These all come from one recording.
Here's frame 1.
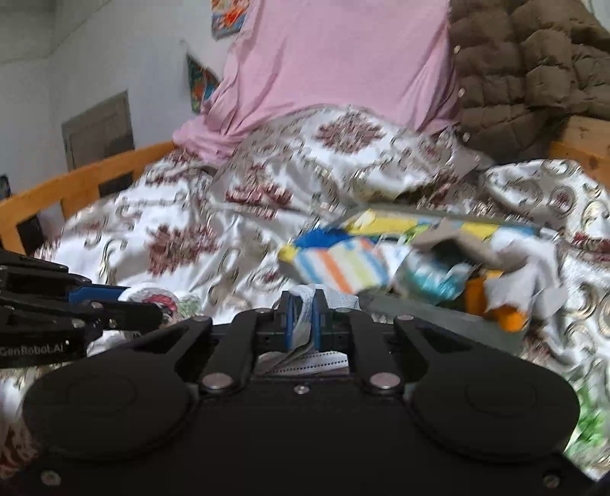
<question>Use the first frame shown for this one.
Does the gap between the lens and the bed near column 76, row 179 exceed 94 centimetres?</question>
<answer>No.</answer>
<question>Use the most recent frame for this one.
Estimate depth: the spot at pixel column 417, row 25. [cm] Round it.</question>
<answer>74 centimetres.</answer>
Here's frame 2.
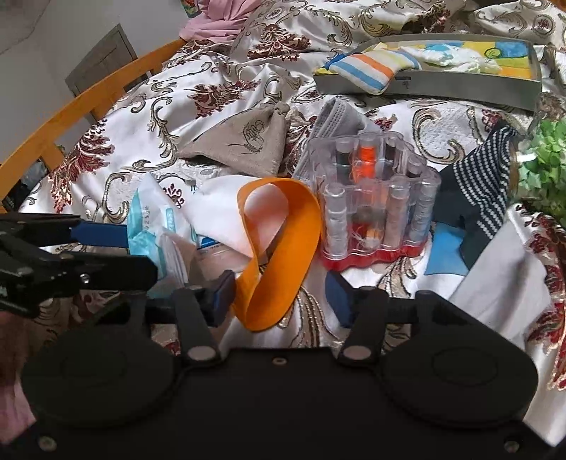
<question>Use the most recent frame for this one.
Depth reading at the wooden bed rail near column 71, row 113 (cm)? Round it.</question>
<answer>54 centimetres.</answer>
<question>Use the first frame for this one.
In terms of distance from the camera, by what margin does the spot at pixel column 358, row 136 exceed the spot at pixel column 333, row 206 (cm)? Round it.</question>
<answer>12 centimetres.</answer>
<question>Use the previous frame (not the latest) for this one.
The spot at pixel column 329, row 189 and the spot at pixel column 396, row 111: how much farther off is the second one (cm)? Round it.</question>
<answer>32 centimetres.</answer>
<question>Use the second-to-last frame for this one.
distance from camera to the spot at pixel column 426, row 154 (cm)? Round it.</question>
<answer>61 centimetres.</answer>
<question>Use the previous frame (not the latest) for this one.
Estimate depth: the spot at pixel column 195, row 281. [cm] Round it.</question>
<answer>44 centimetres.</answer>
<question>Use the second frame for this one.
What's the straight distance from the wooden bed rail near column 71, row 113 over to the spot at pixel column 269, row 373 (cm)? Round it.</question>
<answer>88 centimetres.</answer>
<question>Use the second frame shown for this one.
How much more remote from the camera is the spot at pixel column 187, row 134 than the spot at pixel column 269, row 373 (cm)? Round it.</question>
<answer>35 centimetres.</answer>
